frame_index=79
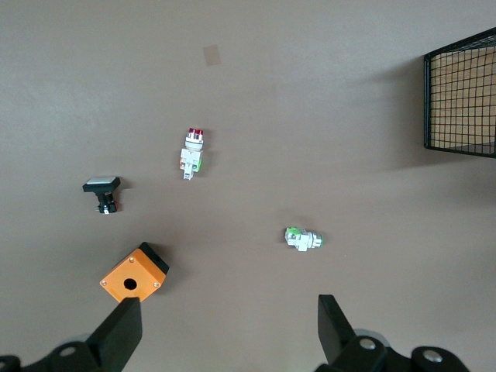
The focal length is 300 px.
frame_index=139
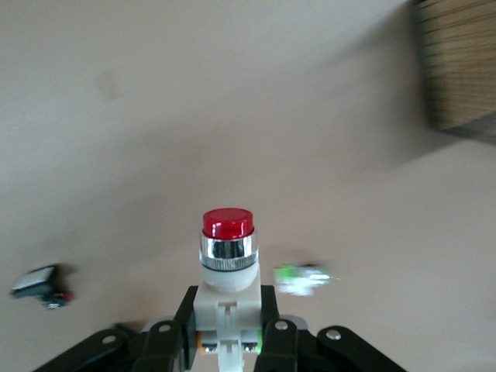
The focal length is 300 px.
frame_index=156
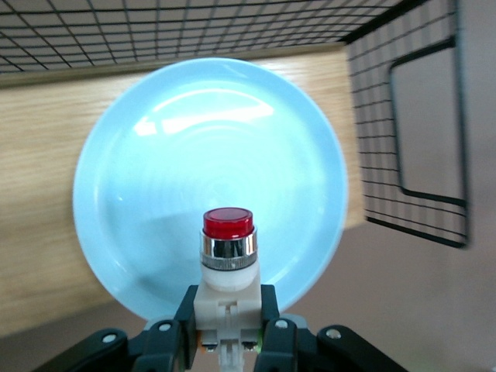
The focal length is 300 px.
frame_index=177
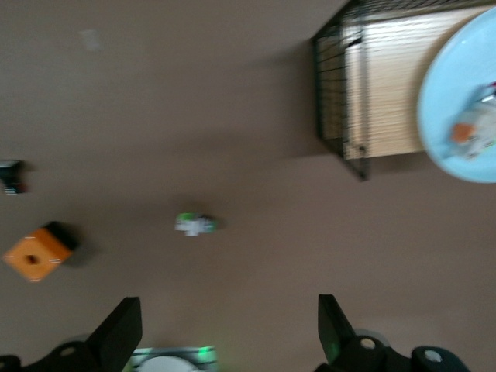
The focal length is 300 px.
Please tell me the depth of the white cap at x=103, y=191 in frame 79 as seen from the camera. 19.3 inches
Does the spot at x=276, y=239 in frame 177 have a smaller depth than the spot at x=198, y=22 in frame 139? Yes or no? no
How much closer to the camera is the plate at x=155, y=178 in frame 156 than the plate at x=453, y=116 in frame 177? 5.0 inches
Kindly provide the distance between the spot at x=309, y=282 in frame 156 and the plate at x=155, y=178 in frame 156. 5.8 inches
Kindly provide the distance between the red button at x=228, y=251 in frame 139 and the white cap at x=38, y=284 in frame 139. 14.6 inches
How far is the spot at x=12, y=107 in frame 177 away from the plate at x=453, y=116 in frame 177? 26.3 inches
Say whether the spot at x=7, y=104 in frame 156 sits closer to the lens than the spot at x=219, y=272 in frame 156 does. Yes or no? no
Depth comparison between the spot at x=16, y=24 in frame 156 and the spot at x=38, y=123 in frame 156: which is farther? the spot at x=38, y=123 in frame 156
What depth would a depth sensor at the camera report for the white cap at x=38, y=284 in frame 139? 15.2 inches
